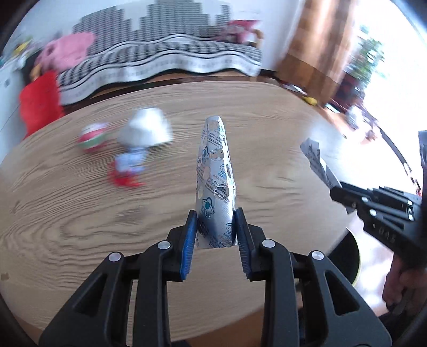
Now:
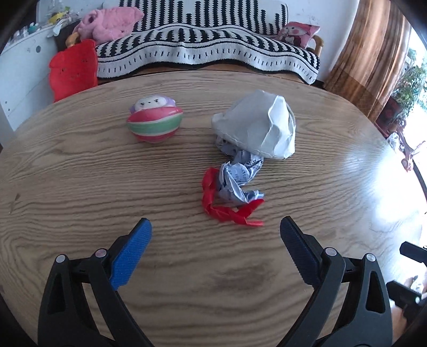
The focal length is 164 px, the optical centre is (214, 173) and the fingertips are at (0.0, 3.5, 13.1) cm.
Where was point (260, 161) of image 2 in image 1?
[143, 149]
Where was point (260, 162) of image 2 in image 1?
[143, 150]
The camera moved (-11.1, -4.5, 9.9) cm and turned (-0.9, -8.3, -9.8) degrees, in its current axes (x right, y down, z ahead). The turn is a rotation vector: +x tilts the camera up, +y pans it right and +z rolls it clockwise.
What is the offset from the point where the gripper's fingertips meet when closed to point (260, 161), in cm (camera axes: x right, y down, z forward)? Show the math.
Same point in image 1: (143, 149)
Lens distortion: too large to triangulate
Depth ≈ 14.8 cm
Right of the camera = (x − centre x) × depth ÷ focal length = (260 − 214) × 14.8 ÷ 164 = 4.2 cm
Down from the camera = (y − centre y) × depth ÷ focal length = (161 − 173) × 14.8 ÷ 164 = -1.1 cm
From the fingertips = (right, down, depth) − fingertips = (4.2, -1.1, 14.8) − (0.0, 3.5, 13.1) = (4.2, -4.6, 1.7) cm
Between the fingers? no
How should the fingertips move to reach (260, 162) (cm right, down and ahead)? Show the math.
Same point in image 1: (143, 150)
Lens distortion: too large to triangulate
Depth ≈ 14.8 cm
Right of the camera = (x − centre x) × depth ÷ focal length = (260 − 214) × 14.8 ÷ 164 = 4.2 cm
Down from the camera = (y − centre y) × depth ÷ focal length = (162 − 173) × 14.8 ÷ 164 = -1.0 cm
From the fingertips = (right, down, depth) − fingertips = (4.2, -1.0, 14.8) − (0.0, 3.5, 13.1) = (4.2, -4.5, 1.7) cm
Between the fingers? no
